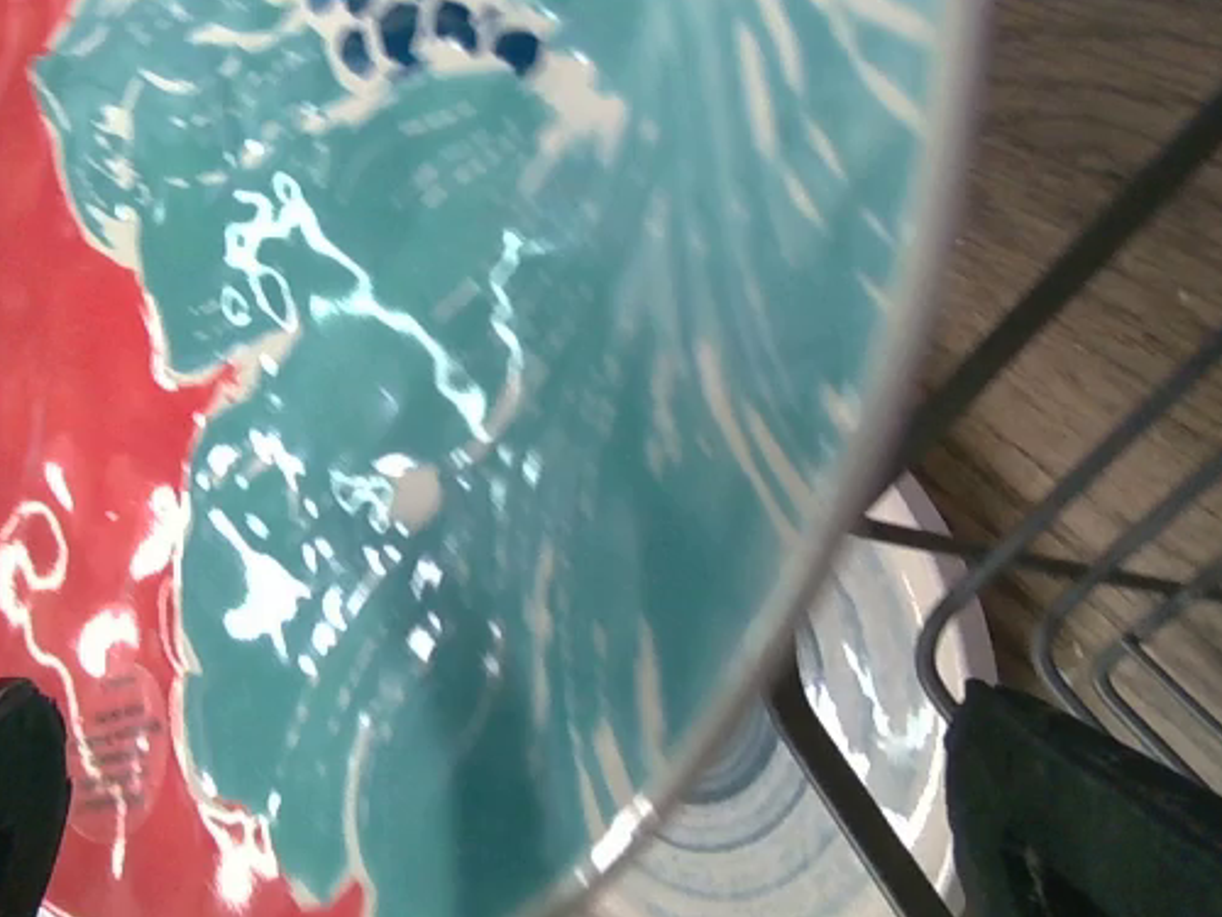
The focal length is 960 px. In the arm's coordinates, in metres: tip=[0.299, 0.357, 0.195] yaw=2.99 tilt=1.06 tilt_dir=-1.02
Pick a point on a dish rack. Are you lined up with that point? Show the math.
Dish rack: at (1086, 475)
Spot straight below the gripper: (507, 738)
Gap right in the picture ≈ 0.001 m
Gap up in the picture ≈ 0.051 m
Picture right, in the arm's axes = (cos(yaw), sin(yaw)) = (cos(2.99), sin(2.99)) = (-0.989, 0.151)
Picture up, in the arm's axes = (-sin(yaw), cos(yaw)) = (-0.151, -0.989)
Move = gap right × picture right + gap up × picture up = 0.001 × (-0.989, 0.151) + 0.051 × (-0.151, -0.989) = (-0.009, -0.050) m
New position = tip + move = (0.299, 0.357) + (-0.009, -0.050) = (0.290, 0.307) m
Length of the move = √((-0.009)² + (-0.050)²) = 0.051 m
Lined up (within 0.02 m)? 0.051 ≥ 0.02, so no
